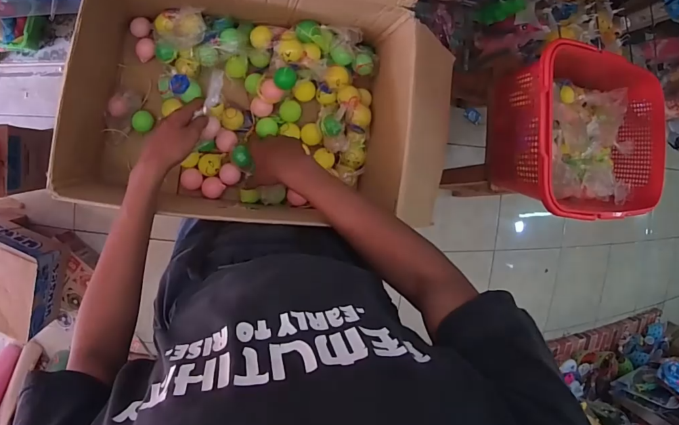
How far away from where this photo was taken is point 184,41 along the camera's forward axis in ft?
1.90

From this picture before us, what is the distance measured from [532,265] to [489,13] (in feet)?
3.83

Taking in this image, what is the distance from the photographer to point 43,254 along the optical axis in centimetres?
95.2

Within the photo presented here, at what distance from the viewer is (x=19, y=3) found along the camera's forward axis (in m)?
0.86

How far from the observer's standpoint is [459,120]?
1.52 metres

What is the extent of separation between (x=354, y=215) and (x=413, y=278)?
0.343ft

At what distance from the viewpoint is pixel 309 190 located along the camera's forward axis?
525 mm

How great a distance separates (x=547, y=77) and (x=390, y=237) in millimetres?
384

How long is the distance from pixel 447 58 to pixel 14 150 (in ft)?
2.88

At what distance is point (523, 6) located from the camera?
2.585ft

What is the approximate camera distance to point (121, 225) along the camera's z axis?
0.42 metres

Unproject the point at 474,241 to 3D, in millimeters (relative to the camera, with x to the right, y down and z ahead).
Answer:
(526, 120, 1555)

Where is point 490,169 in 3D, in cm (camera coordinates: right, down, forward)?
(32.6, -8.2, 84.9)

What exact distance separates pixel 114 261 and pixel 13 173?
1.857ft

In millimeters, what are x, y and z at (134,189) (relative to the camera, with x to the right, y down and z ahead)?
(-235, -23, 440)

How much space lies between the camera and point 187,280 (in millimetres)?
458

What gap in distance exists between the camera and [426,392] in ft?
0.76

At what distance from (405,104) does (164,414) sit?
478mm
